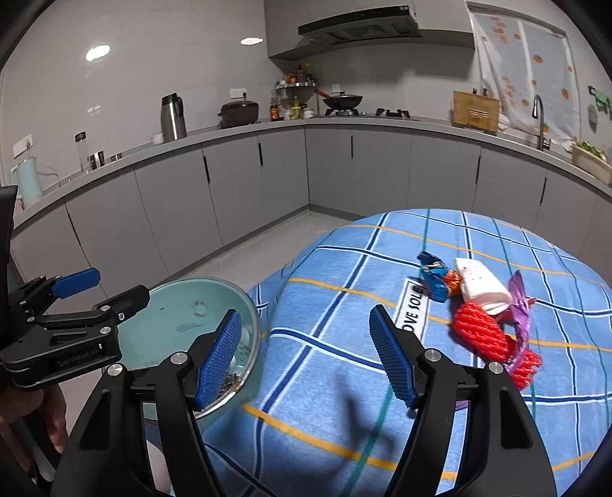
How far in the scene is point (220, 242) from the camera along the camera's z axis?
141.4cm

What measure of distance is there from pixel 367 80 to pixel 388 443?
2.231 metres

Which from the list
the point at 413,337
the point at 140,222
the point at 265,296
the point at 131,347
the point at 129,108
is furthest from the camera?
the point at 129,108

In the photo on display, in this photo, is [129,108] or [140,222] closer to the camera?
[140,222]

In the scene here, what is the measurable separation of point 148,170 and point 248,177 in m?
0.643

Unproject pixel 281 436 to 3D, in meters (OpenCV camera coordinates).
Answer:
(-0.015, 0.128, 0.126)

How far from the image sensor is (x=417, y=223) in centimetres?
37.7

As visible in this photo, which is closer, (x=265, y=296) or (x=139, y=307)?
(x=139, y=307)

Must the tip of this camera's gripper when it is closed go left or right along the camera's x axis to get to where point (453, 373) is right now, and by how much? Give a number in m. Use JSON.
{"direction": "right", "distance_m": 0.052}

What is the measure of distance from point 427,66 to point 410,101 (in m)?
0.361

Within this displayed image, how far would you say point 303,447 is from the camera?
11.8 cm

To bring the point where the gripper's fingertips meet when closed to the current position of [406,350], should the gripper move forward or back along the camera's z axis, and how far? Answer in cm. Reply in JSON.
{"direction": "back", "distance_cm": 5.0}

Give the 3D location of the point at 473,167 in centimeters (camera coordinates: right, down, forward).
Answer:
(93.6, -45.8, 99.0)

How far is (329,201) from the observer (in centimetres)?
181.4

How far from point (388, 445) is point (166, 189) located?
4.148 feet

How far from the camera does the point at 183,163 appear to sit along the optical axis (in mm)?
1050

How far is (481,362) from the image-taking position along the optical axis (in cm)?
15.5

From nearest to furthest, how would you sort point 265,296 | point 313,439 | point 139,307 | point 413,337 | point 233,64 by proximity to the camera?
point 413,337 < point 313,439 < point 139,307 < point 265,296 < point 233,64

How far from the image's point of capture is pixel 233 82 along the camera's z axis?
61.82 inches

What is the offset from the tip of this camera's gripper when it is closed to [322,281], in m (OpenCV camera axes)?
(0.022, -0.002, 0.143)

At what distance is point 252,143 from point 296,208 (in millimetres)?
671

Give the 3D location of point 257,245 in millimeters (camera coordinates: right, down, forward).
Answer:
(-303, -37, 1583)

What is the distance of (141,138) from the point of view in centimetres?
122.6

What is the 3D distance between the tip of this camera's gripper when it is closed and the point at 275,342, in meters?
0.091

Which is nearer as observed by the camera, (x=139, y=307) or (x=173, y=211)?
(x=139, y=307)

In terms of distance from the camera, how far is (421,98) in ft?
4.562

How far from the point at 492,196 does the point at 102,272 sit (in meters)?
2.099
